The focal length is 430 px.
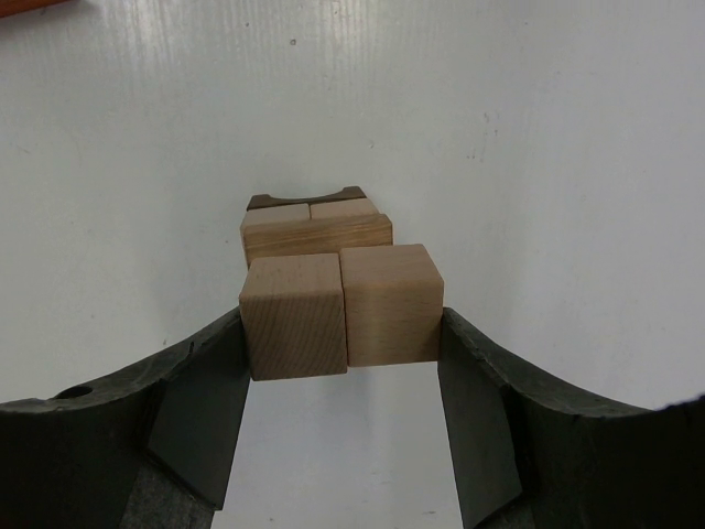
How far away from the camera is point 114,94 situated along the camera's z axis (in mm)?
209

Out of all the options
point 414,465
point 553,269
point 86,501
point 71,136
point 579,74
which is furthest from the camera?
point 414,465

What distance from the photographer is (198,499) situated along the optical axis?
97 mm

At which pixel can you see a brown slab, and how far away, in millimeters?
[317, 234], 174 millimeters

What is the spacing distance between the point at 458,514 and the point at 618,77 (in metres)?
0.331

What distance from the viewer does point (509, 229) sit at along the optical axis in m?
0.264

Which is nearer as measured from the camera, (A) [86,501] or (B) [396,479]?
(A) [86,501]

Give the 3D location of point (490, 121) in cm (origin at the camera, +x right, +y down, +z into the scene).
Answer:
(7.2, -7.8, 23.9)

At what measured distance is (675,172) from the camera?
266 mm

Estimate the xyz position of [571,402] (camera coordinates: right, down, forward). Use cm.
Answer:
(3.4, 2.3, 6.9)

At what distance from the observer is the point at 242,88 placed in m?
0.216

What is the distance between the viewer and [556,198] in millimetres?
261

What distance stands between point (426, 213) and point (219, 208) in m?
0.117

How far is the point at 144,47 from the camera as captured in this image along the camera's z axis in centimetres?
20.4

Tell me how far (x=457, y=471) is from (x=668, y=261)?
25.7 cm

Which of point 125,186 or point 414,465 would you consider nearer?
point 125,186

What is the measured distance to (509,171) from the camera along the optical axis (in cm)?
25.1

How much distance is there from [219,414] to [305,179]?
152mm
